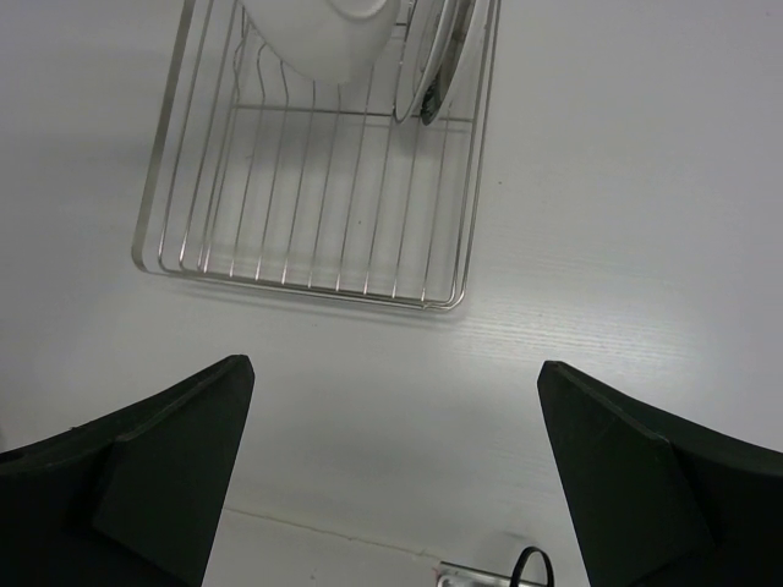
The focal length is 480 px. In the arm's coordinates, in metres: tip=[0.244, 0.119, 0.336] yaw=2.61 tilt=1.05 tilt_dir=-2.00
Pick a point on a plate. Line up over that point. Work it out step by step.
Plate: at (466, 39)
Going straight down, the gripper lands at: (455, 381)
Error right in the picture ≈ 0.026 m
Error up in the picture ≈ 0.256 m
Picture right, in the arm's axes = (cos(yaw), sin(yaw)) = (cos(2.61), sin(2.61)) = (-0.862, 0.507)
Picture up, in the arm's axes = (-sin(yaw), cos(yaw)) = (-0.507, -0.862)
Move = error right · picture right + error up · picture up = 0.026 · (-0.862, 0.507) + 0.256 · (-0.507, -0.862) = (-0.152, -0.207) m
New position = tip + move = (0.244, 0.119) + (-0.152, -0.207) = (0.092, -0.088) m
Distance to move = √((-0.152)² + (-0.207)²) = 0.257 m
Lined up before moving (within 0.02 m)? 0.257 ≥ 0.02, so no
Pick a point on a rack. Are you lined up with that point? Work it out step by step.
Rack: at (289, 184)
Going straight down, the gripper lands at: (455, 381)
Error right in the picture ≈ -0.179 m
Error up in the picture ≈ 0.220 m
Picture right, in the arm's axes = (cos(yaw), sin(yaw)) = (cos(2.61), sin(2.61)) = (-0.862, 0.507)
Picture up, in the arm's axes = (-sin(yaw), cos(yaw)) = (-0.507, -0.862)
Move = error right · picture right + error up · picture up = -0.179 · (-0.862, 0.507) + 0.220 · (-0.507, -0.862) = (0.043, -0.280) m
New position = tip + move = (0.244, 0.119) + (0.043, -0.280) = (0.287, -0.161) m
Distance to move = √(0.043² + (-0.280)²) = 0.283 m
Lined up (within 0.02 m)? 0.283 ≥ 0.02, so no
